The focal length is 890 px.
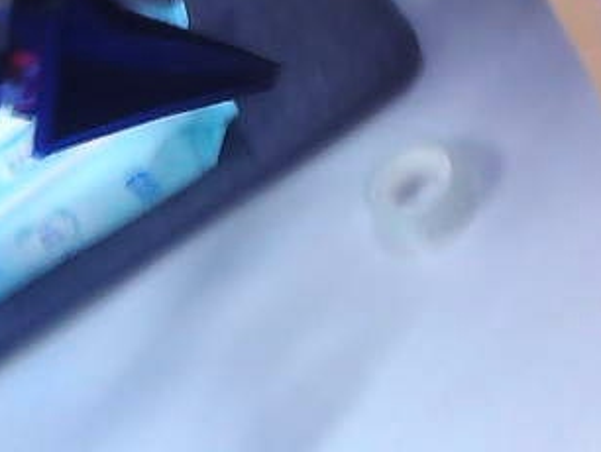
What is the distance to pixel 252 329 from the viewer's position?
42.2 centimetres

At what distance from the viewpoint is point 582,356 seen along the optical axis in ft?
1.116

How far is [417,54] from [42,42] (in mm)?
246

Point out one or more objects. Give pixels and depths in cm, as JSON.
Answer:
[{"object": "tape", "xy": [417, 187], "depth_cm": 42.1}]

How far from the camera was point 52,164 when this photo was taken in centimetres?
46.0

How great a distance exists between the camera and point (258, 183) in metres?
0.466

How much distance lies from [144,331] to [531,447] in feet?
0.675

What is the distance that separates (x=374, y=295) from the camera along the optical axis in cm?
40.0

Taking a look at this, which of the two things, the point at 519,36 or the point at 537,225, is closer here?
the point at 537,225

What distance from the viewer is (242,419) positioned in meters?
0.394

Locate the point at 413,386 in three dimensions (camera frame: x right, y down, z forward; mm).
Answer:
(45, 64, 365)

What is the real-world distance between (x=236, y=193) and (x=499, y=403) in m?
0.181

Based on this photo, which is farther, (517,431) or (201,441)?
(201,441)

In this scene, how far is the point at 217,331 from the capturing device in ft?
1.413

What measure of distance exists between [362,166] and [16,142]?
0.194 meters

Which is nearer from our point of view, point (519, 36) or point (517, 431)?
point (517, 431)

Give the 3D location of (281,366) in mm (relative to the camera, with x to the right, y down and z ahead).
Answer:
(-8, 63, 401)

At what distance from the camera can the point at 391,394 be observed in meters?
0.367
